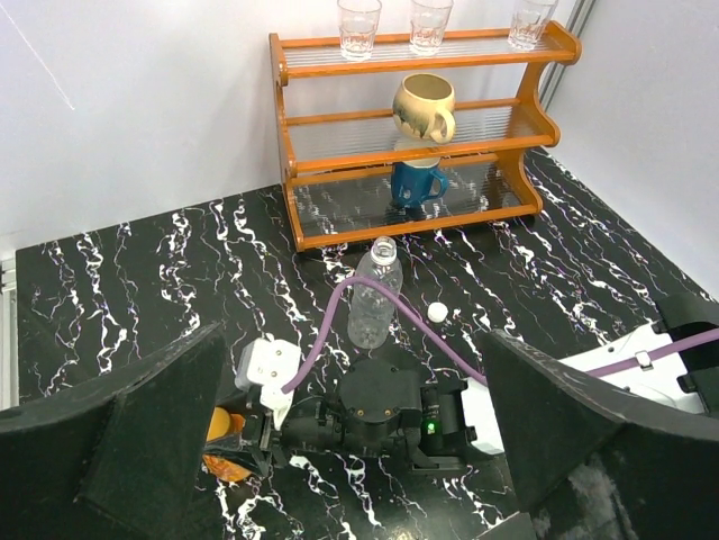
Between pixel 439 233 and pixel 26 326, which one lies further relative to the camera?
pixel 439 233

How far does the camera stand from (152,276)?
73.8 cm

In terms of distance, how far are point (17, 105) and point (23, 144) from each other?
62 millimetres

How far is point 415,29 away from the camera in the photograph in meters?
0.657

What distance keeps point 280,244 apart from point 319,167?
0.176 m

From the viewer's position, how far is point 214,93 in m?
0.697

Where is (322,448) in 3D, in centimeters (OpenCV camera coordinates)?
(-3.7, 16.8, 42.3)

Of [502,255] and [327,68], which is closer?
[327,68]

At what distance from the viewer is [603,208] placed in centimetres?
92.6

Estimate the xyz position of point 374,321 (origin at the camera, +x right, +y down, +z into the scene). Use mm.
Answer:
(19, 66, 622)

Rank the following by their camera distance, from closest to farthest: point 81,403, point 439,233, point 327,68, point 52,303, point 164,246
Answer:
point 81,403
point 327,68
point 52,303
point 164,246
point 439,233

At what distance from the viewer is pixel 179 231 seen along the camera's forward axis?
0.804 m

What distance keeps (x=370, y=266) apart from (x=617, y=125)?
2.325 feet

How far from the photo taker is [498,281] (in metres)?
0.783

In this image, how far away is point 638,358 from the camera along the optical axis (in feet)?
1.078

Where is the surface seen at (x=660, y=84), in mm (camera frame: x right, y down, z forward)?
(564, -356, 816)

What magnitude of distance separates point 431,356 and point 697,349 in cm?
39.4

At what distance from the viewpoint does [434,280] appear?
0.775 metres

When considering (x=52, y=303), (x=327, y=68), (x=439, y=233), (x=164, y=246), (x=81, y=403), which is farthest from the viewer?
(x=439, y=233)

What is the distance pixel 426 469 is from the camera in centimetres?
40.5

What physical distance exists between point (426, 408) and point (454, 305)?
338mm

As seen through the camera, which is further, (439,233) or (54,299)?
(439,233)

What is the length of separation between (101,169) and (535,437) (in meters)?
0.793
